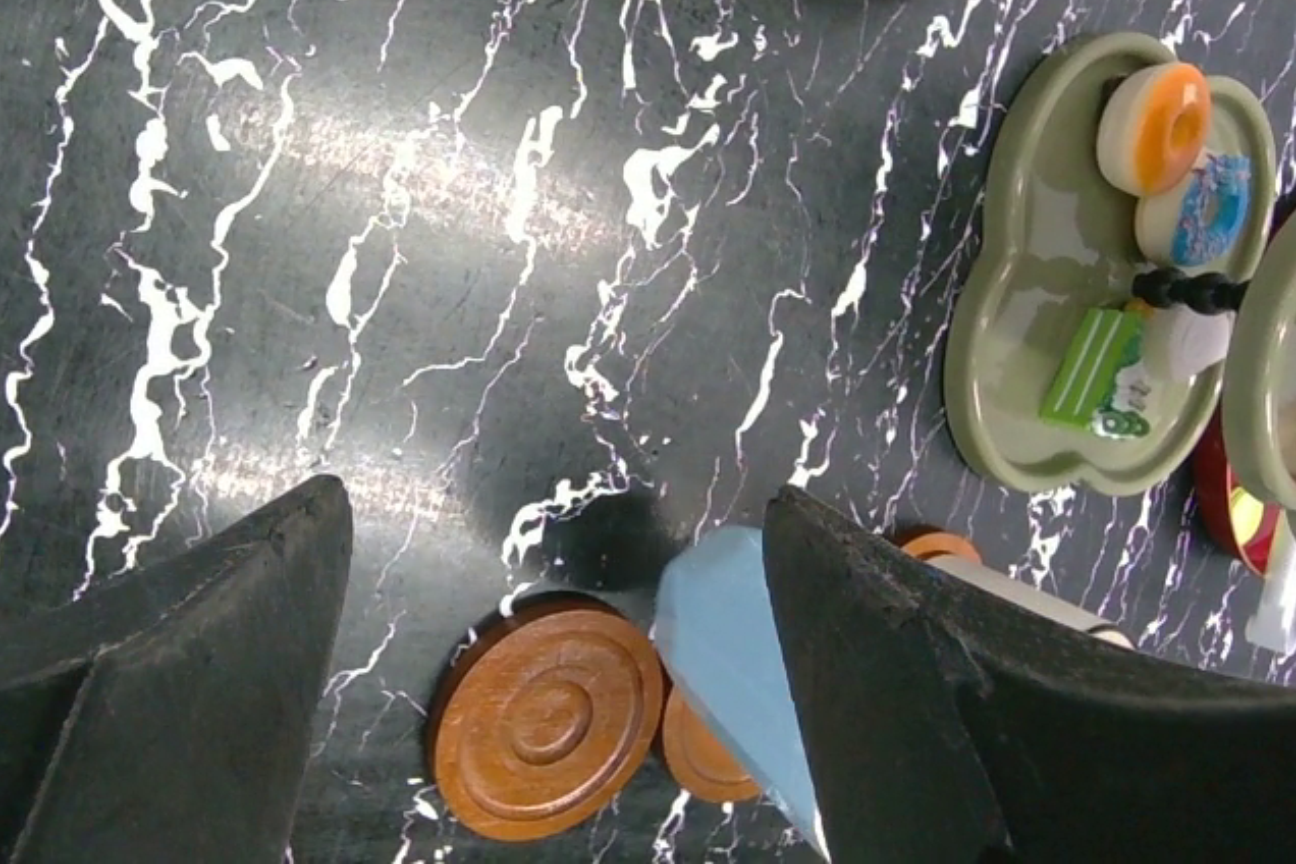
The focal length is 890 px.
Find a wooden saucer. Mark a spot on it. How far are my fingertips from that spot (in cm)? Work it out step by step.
Where the fingertips would meet: at (552, 488), depth ≈ 14.9 cm
Wooden saucer: at (543, 720), depth ≈ 38.4 cm
Forward = object depth - fingertip depth = 38.4 - 14.9 = 23.5 cm
Right of the fingertips ≈ -0.8 cm
Down from the fingertips ≈ 12.9 cm
Distance = √(forward² + right² + down²) = √(23.5² + (-0.8)² + 12.9²) = 26.8 cm
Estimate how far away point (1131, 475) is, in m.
0.545
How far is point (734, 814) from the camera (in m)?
0.463
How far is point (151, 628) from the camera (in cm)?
8.3
